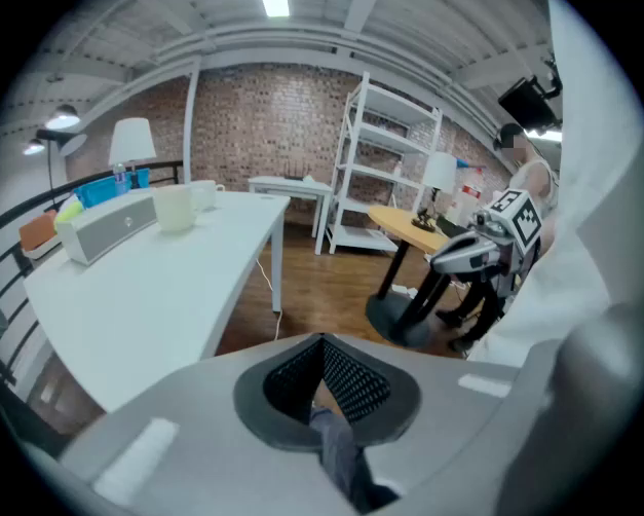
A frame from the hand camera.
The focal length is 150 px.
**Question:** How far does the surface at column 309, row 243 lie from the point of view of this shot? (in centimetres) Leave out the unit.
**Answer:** 205.3

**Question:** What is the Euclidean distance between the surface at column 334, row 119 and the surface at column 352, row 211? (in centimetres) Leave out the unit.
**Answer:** 134.8

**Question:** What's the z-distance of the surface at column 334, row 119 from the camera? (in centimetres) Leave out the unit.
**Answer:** 167.2

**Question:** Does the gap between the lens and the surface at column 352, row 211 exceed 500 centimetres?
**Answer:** No.

